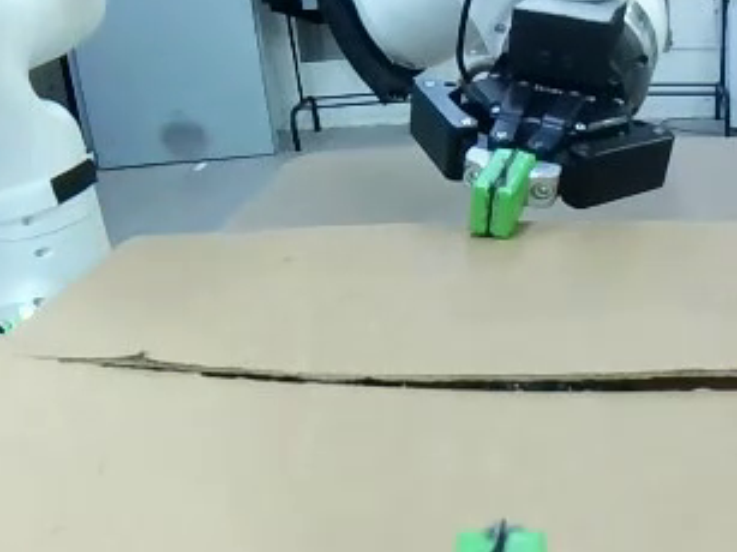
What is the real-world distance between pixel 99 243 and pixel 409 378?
595 mm

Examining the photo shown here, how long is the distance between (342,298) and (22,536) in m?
0.14

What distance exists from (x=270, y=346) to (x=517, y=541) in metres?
0.14

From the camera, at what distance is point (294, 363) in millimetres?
259

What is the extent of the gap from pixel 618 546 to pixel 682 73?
3.93 m

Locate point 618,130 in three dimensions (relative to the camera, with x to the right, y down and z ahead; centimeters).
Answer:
(10.9, -6.5, 36.5)

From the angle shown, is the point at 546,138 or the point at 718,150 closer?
the point at 546,138

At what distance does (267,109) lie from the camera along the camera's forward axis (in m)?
3.98

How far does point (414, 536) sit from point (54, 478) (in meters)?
0.10

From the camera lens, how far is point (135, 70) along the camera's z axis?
4000mm

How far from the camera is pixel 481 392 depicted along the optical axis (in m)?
0.23

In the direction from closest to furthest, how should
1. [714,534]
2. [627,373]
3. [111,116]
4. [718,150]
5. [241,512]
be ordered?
[714,534] → [241,512] → [627,373] → [718,150] → [111,116]

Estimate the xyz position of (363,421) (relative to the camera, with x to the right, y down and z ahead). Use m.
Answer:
(-0.002, 0.039, 0.228)

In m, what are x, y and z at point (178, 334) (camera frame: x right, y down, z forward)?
(-0.066, 0.020, 0.291)

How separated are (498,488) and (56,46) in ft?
2.17

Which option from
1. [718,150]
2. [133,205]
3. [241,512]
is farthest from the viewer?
[133,205]

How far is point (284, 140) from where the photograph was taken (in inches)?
165.23

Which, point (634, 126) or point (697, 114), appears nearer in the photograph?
point (634, 126)

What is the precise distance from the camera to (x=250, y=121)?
158.04 inches

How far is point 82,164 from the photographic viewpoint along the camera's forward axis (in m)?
0.73

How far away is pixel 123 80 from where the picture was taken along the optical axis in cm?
404.1

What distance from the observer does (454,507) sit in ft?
0.62

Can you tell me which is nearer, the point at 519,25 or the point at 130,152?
the point at 519,25
